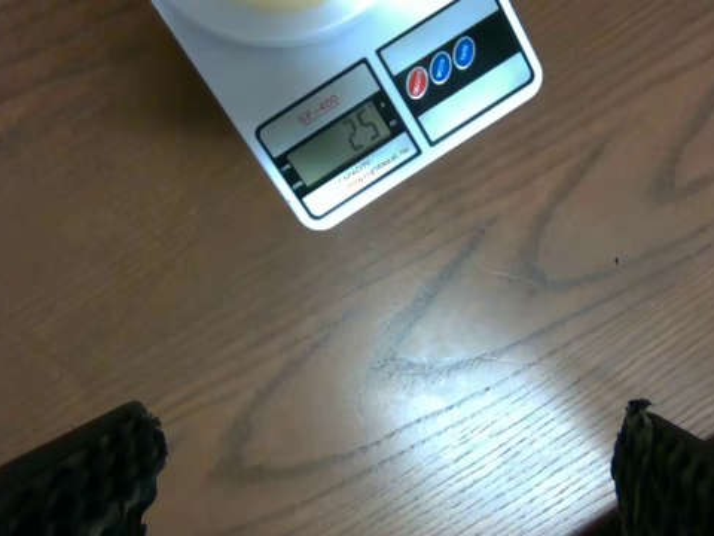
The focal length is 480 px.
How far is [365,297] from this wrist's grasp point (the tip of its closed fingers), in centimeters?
18.2

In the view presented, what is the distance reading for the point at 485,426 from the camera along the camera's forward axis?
285 millimetres

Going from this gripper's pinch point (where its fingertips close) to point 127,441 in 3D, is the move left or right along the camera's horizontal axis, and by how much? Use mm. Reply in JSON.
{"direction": "left", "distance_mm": 46}

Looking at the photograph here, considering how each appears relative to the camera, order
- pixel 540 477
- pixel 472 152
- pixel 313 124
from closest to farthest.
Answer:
1. pixel 313 124
2. pixel 472 152
3. pixel 540 477

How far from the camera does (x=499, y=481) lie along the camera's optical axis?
288 millimetres

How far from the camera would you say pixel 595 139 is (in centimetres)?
26.6

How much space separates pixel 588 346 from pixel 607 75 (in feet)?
0.516

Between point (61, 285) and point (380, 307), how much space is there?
17.5cm

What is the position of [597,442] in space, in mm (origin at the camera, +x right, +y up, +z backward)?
(149, -108, -286)

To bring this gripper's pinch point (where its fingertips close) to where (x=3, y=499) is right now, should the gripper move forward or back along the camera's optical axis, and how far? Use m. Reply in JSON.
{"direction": "back", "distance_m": 0.033}

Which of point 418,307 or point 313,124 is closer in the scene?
point 313,124

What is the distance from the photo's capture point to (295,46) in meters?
0.236

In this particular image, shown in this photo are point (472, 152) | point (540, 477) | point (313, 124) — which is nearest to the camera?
point (313, 124)

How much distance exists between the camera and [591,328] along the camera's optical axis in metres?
0.278

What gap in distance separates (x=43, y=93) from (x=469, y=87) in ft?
0.731

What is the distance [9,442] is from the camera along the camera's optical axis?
0.285m

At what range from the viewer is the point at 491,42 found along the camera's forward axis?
24.3 centimetres

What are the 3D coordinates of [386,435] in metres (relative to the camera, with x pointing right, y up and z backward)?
(0.018, -0.099, -0.285)

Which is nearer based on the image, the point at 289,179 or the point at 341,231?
the point at 289,179

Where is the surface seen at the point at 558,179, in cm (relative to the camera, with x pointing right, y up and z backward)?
(11.6, 5.1, -26.9)

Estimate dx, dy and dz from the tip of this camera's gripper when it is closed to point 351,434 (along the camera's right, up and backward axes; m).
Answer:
(-0.009, -0.064, -0.190)

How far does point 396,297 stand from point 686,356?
7.22 inches

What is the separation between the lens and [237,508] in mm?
290

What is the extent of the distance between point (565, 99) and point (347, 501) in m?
0.267

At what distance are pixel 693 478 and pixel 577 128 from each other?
0.239 m

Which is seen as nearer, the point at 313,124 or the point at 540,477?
the point at 313,124

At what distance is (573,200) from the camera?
0.270 metres
